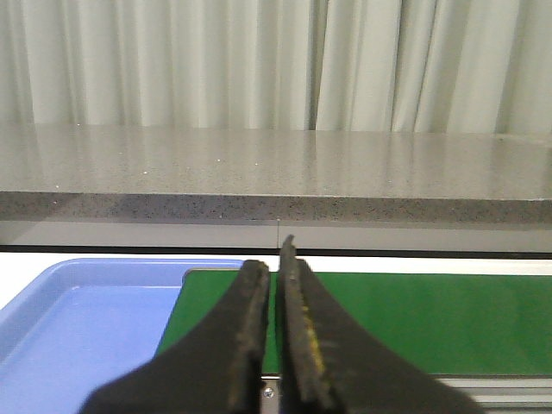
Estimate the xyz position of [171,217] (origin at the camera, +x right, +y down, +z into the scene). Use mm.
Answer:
(-156, 44, 625)

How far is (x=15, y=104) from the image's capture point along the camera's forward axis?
1.151 m

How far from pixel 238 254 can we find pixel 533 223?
44.0 centimetres

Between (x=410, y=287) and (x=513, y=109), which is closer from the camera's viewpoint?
(x=410, y=287)

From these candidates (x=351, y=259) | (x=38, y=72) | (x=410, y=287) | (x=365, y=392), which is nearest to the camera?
(x=365, y=392)

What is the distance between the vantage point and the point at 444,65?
1157 mm

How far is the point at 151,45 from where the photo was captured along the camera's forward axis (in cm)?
111.4

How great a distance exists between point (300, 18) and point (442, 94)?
0.449 m

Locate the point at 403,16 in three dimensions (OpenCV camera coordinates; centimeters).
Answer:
(33.2, -44.9, 111.8)

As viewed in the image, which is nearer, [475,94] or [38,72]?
[38,72]

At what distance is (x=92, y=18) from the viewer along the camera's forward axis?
1081mm

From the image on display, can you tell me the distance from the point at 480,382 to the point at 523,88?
1.144m

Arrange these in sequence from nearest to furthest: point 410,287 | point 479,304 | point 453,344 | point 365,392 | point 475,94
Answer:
point 365,392
point 453,344
point 479,304
point 410,287
point 475,94

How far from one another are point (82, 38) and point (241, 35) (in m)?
0.406

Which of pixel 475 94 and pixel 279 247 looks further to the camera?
pixel 475 94

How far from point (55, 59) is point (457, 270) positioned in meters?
1.080

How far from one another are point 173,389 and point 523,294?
437 millimetres

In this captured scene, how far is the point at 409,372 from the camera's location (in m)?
0.066

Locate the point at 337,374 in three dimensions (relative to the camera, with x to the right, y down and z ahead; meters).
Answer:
(0.009, 0.028, 0.065)

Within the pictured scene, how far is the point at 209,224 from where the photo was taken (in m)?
0.632

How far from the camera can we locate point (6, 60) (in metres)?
1.108

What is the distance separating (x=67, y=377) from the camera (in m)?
0.384

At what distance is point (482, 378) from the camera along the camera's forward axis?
305mm
